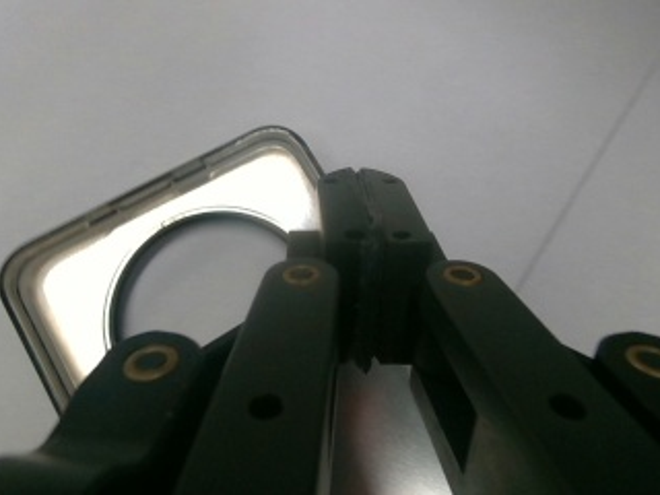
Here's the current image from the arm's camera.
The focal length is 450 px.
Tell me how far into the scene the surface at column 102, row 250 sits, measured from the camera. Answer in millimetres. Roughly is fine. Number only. 116
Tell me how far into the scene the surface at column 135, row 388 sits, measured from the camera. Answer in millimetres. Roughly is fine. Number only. 58
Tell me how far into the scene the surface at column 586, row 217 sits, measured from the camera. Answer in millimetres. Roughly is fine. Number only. 129
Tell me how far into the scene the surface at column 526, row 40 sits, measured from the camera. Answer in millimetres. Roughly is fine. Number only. 139
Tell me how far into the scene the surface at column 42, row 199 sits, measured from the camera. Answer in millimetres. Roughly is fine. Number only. 117
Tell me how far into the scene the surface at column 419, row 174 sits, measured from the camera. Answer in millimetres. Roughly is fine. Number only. 127
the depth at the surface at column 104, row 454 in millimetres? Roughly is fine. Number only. 48
